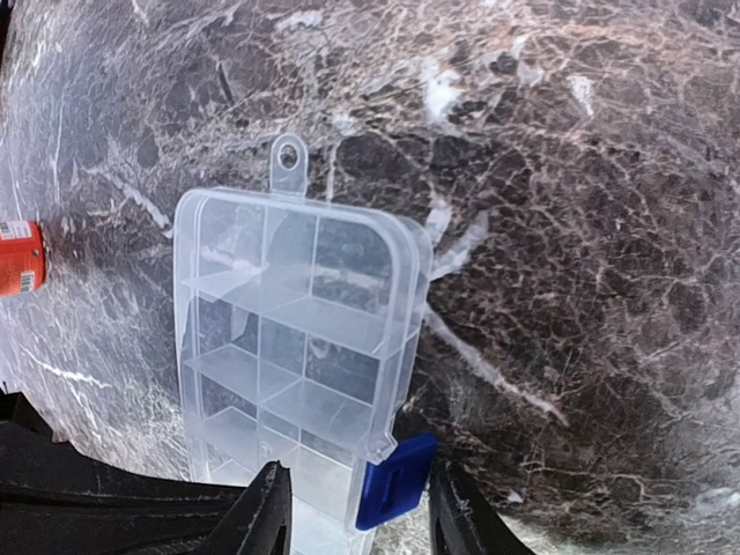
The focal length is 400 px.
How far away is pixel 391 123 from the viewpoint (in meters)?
0.086

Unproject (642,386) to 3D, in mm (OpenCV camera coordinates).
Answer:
(60, 23, 67)

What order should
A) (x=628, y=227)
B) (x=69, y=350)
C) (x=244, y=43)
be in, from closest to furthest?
1. (x=628, y=227)
2. (x=244, y=43)
3. (x=69, y=350)

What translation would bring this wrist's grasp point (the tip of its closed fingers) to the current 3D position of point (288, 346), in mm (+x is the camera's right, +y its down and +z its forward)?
(-21, -32, 20)

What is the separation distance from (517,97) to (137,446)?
24.1 centimetres

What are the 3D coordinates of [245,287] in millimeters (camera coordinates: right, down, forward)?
(-35, 3, 117)

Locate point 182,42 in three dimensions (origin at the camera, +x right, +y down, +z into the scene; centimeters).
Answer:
(-6.4, -8.5, 11.6)

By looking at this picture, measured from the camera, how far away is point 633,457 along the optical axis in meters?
0.070

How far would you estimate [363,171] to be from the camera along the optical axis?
9.2 cm

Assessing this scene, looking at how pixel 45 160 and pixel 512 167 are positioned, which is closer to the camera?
pixel 512 167

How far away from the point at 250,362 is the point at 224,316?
17mm

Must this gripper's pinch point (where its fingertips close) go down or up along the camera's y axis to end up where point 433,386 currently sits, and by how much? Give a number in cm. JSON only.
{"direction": "up", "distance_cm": 2.6}

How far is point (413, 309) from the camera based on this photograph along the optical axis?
91 millimetres

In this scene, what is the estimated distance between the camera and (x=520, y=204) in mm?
75

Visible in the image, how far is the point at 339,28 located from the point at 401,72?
23 mm

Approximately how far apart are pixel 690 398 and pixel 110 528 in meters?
0.133

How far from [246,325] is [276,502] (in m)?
0.056

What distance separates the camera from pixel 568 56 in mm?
64

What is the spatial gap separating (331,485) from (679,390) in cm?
10.2

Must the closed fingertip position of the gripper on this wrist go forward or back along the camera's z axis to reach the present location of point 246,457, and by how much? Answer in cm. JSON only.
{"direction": "forward", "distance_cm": 3.9}

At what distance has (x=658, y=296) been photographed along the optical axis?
0.209 ft

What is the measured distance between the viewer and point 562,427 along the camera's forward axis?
0.078 meters

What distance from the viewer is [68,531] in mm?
61

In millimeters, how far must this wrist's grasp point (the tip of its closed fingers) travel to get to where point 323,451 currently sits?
23

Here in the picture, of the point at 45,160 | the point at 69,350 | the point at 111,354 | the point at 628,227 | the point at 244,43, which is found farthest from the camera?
the point at 69,350

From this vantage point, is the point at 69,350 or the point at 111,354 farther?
the point at 69,350
